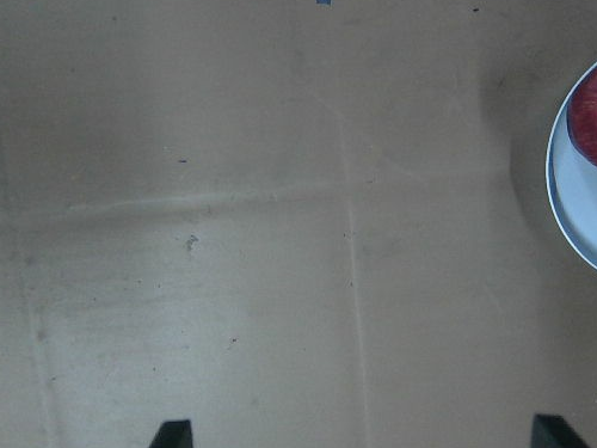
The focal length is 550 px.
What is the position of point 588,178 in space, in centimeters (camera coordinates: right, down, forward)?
(20.9, -3.3, 39.4)

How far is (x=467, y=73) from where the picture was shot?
1.315 feet

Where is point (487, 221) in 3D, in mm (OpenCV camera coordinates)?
(142, -2, 412)

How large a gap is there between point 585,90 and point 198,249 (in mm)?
289

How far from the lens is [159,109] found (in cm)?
41.2

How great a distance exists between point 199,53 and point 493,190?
23.8 centimetres

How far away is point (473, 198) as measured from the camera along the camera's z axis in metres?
0.410

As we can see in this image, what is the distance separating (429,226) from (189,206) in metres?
0.181

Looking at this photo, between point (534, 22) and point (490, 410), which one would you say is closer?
point (534, 22)

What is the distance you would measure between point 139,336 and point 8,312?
0.334 feet

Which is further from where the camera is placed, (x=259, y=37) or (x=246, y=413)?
(x=246, y=413)

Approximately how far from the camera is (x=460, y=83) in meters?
0.402

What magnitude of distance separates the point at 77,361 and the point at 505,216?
1.138 ft

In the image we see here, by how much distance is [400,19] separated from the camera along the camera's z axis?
1.308 feet

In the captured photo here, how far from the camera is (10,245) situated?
0.427 metres

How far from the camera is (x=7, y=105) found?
41.6 centimetres

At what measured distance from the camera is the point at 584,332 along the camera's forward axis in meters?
0.418

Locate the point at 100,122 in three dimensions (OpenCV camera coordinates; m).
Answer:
(-0.145, -0.075, 0.414)

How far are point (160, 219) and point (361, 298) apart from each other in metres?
0.163

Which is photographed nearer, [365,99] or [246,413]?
[365,99]

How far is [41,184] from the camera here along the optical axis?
0.421m
